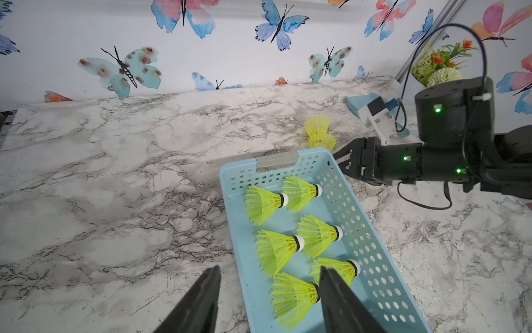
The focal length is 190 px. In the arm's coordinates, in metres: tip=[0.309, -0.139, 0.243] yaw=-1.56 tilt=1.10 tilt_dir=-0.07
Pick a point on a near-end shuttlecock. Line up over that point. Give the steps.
Near-end shuttlecock: at (263, 201)
Where the gripper would land: (248, 297)
Error right in the image ≈ 0.019 m
Error up in the image ≈ 0.129 m
Image right, in the arm's axes = (cos(yaw), sin(yaw)) = (cos(-1.56), sin(-1.56)) = (0.011, -1.000)
Image up, in the arm's axes = (-sin(yaw), cos(yaw)) = (1.000, 0.011)
Move = error right × image right + error up × image up = 0.019 × (0.011, -1.000) + 0.129 × (1.000, 0.011) = (0.129, -0.018) m
New position = tip + move = (0.309, -0.139) + (0.129, -0.018) = (0.438, -0.157) m
Length of the move = √(0.129² + (-0.018)²) = 0.130 m
Lined up to begin with (within 0.02 m)? 0.130 ≥ 0.02, so no
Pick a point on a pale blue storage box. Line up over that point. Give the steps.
Pale blue storage box: at (379, 288)
Where the gripper would land: (248, 297)
Error right in the image ≈ 0.205 m
Error up in the image ≈ 0.015 m
Image right, in the arm's axes = (cos(yaw), sin(yaw)) = (cos(-1.56), sin(-1.56)) = (0.011, -1.000)
Image up, in the arm's axes = (-sin(yaw), cos(yaw)) = (1.000, 0.011)
Move = error right × image right + error up × image up = 0.205 × (0.011, -1.000) + 0.015 × (1.000, 0.011) = (0.017, -0.205) m
New position = tip + move = (0.309, -0.139) + (0.017, -0.205) = (0.326, -0.344) m
Length of the move = √(0.017² + (-0.205)²) = 0.206 m
Lined up to begin with (within 0.02 m)? 0.206 ≥ 0.02, so no
